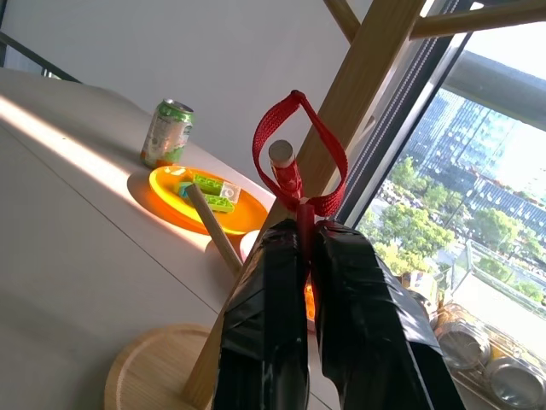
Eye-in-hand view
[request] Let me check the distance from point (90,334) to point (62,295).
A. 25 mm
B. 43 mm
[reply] B
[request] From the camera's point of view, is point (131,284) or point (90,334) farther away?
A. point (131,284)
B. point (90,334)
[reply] A
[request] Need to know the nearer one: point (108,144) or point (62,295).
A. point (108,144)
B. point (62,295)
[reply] B
